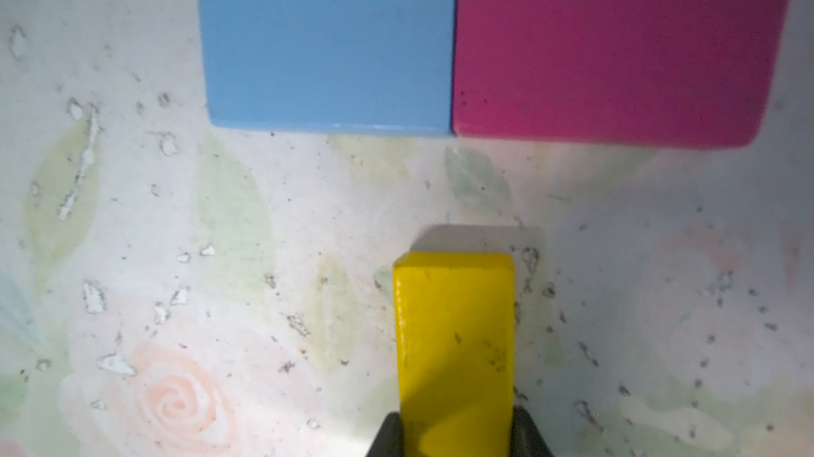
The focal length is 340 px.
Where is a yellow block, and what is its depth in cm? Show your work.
Location: (451, 289)
Opposite edges: (399, 387), (512, 386)
Size in the image = sqrt((512 - 399)**2 + (387 - 386)**2) = 113 px
True size ~ 2.8 cm
Distance from the camera = focal length * true size / size in the image = 340 * 2.8 / 113 = 8.4 cm
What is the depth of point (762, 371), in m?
0.084
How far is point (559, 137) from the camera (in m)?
0.069
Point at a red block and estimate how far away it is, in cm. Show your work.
Location: (608, 58)
Opposite edges: (454, 60), (775, 60)
Size in the image = 775 - 454 = 321 px
True size ~ 5.8 cm
Distance from the camera = focal length * true size / size in the image = 340 * 5.8 / 321 = 6.1 cm
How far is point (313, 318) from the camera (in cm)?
10.3
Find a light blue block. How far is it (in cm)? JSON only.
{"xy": [325, 58], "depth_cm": 7.3}
